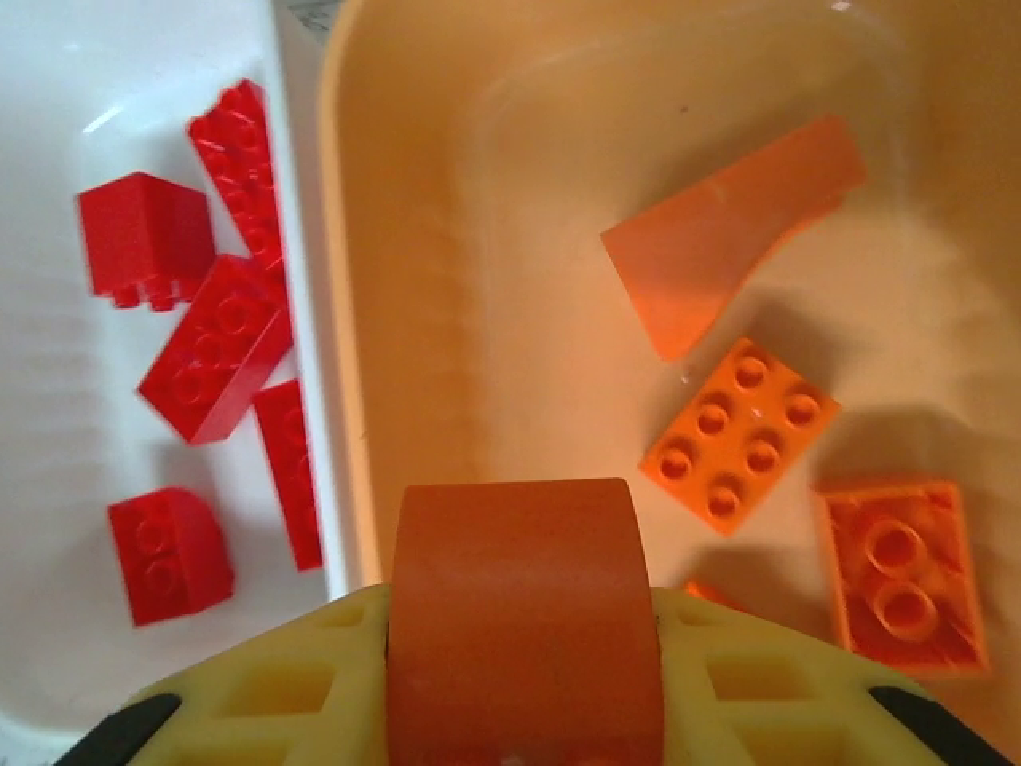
Q1. After rotating the image 360 degrees, does the orange lego located at (x=681, y=256) appear to the left of the small orange brick located at (x=905, y=599)?
A1. yes

Q2. If the small orange brick located at (x=905, y=599) is handed over to where the orange lego located at (x=681, y=256) sits, which way does it travel in the image, left or right?
A2. left

